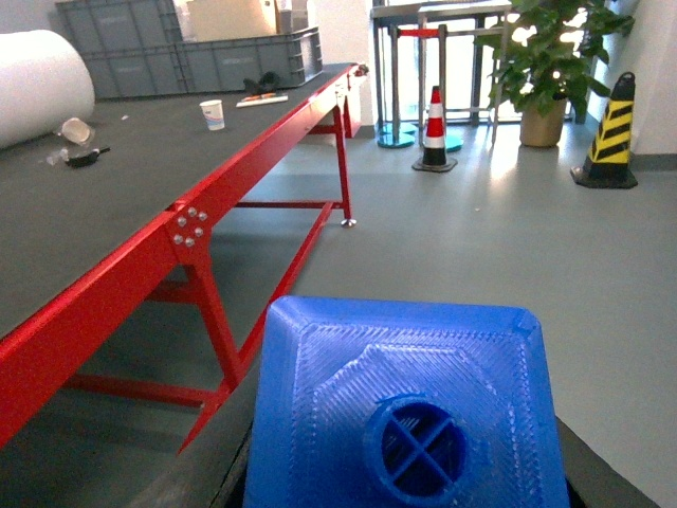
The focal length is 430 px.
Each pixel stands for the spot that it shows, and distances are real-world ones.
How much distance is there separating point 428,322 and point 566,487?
0.103 ft

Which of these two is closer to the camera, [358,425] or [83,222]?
[358,425]

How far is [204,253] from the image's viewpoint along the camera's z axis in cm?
100.8

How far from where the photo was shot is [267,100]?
70.20 inches

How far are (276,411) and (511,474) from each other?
0.04 meters

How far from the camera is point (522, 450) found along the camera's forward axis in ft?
0.20

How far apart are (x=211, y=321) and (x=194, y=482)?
1.08 m

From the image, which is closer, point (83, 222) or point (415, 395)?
point (415, 395)

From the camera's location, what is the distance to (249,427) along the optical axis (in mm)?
66

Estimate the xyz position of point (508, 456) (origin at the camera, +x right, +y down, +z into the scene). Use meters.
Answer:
(0.024, 0.028, 0.062)

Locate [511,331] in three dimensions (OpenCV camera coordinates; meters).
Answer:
(0.026, 0.011, 0.067)

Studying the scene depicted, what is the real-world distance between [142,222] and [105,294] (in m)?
0.19

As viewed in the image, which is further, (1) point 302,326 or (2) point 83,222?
(2) point 83,222

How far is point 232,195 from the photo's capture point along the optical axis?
1.13 metres

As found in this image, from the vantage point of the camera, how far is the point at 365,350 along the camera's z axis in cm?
6.6

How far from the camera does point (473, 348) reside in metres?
0.07

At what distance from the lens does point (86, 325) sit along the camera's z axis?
0.68 metres

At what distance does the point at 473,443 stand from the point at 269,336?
0.114 feet

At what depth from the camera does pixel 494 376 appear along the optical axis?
65 millimetres

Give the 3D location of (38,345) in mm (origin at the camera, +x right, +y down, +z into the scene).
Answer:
(-434, 115, 597)
